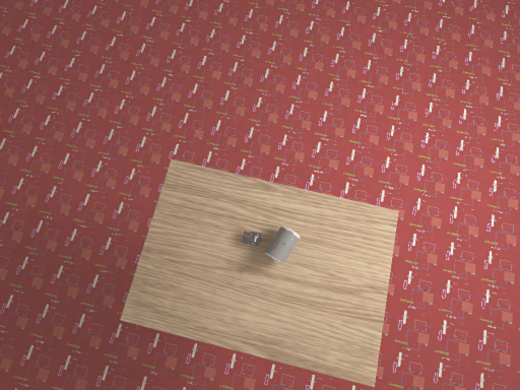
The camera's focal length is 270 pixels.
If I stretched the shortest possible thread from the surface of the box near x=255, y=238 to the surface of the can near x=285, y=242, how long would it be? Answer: Approx. 0.026m.
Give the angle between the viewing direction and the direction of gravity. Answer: Approx. 12 degrees.
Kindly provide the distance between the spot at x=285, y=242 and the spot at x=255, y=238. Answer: Approx. 0.111m.
